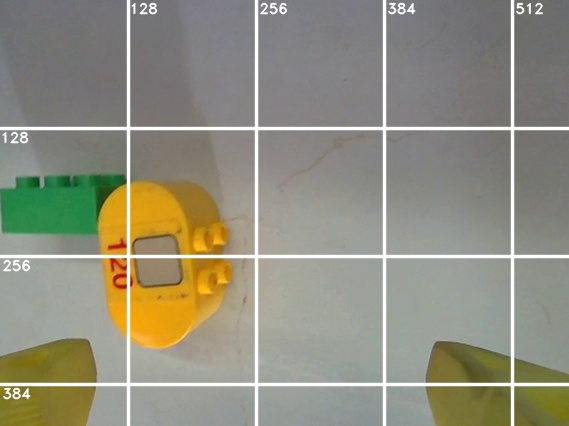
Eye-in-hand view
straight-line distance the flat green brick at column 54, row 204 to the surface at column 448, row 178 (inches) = 6.0
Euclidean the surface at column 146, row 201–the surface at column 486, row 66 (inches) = 5.1
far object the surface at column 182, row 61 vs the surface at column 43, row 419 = surface at column 182, row 61
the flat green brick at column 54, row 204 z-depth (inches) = 6.5
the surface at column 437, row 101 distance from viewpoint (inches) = 6.3
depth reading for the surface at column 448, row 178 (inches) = 6.4
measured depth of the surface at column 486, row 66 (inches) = 6.1
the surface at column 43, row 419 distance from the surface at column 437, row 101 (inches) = 6.0
